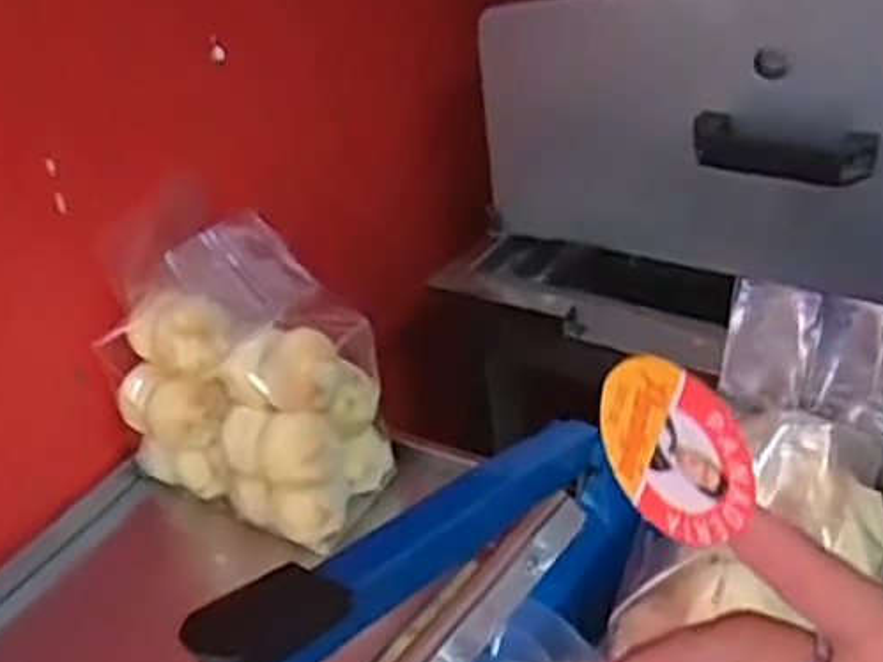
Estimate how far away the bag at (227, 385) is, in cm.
76.7
